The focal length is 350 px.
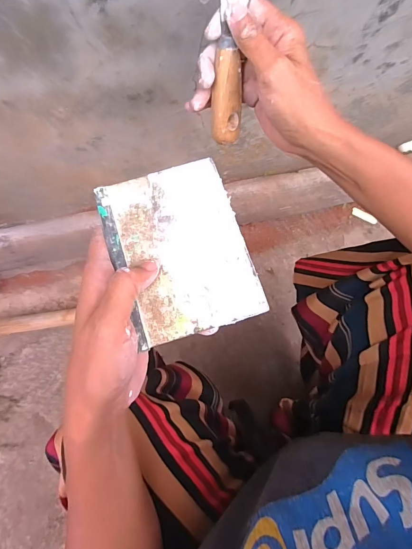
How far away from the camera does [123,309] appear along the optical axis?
20.0 centimetres

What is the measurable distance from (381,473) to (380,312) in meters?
0.211

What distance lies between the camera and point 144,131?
16.95 inches

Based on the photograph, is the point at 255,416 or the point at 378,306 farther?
the point at 255,416

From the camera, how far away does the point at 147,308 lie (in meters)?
0.224

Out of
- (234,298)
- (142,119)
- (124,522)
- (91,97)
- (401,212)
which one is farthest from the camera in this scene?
(142,119)

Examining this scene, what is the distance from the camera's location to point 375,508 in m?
0.235

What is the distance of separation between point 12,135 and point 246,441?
1.528 feet

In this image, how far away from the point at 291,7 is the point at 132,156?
0.259 meters

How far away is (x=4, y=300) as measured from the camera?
0.642 metres

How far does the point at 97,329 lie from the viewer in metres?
0.196

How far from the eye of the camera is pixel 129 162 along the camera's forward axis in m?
0.491

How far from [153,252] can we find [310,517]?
0.690 feet

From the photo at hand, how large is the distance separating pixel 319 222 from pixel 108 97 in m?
0.506

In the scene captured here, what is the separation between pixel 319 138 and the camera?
0.895 feet

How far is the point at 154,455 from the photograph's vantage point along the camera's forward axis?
0.314 m

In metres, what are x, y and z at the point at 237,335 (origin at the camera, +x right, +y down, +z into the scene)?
(0.056, 0.114, 0.691)

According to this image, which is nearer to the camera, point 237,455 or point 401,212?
point 401,212

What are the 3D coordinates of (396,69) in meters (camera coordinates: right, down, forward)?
(0.227, -0.251, 0.436)

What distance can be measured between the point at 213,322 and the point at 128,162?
0.351m

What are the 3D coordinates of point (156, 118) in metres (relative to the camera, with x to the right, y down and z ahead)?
(-0.062, -0.190, 0.409)

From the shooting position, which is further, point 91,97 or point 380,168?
point 91,97

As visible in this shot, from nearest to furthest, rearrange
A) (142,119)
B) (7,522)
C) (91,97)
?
(91,97), (142,119), (7,522)
